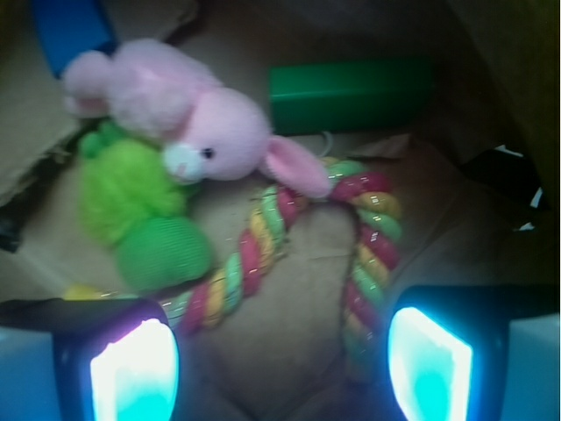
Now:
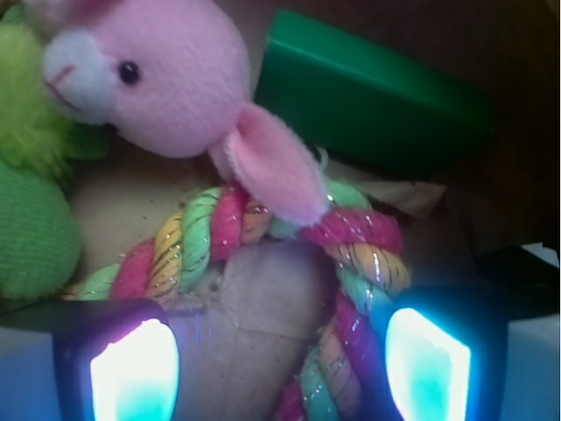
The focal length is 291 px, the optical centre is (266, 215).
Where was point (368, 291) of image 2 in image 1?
[376, 217]
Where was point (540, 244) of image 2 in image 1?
[503, 146]
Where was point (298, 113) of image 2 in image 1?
[302, 121]
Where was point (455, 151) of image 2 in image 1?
[416, 106]
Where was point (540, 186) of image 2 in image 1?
[489, 108]
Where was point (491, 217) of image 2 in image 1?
[464, 135]
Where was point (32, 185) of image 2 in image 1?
[180, 222]
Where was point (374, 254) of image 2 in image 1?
[374, 197]
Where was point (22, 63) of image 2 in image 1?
[147, 164]
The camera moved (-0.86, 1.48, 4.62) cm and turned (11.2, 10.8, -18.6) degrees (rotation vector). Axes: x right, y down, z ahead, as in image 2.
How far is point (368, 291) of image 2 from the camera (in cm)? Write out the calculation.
In image 1: (376, 217)
Lens distortion: small
With the camera's turn undone = (376, 217) rotated by (-11.2, -10.8, 18.6) degrees = (305, 298)
Disparity in x = 305 - 368 = -63 px
Pixels from centre = 305 - 266 = 39 px
Depth = (focal length * move right - pixels from centre * move ahead) / disparity = (291 * (-0.86) - 39 * 4.62) / (-63) = (-250.26 - 180.18) / (-63) = -430.44 / (-63) = 6.8 cm
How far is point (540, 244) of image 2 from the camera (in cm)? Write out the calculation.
In image 1: (503, 146)
Lens distortion: too large to triangulate
Depth ≈ 7.9 cm
